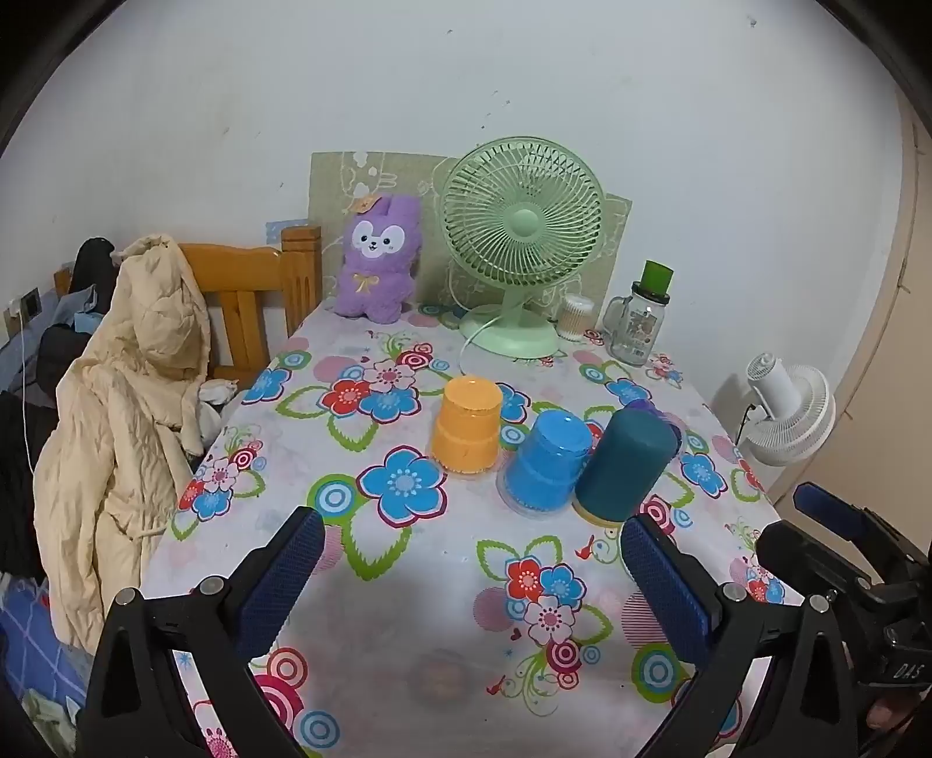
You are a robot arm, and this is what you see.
Edge to edge, how wide is the blue cup located at <539, 480>? Round it. -> Approx. 6 cm
I'd like to know which is nearer the camera: the orange cup located at <464, 443> or the fan located at <519, 203>. -> The orange cup
Tell me how long the blue cup located at <539, 480> is, end to end. Round it. -> Approx. 10 cm
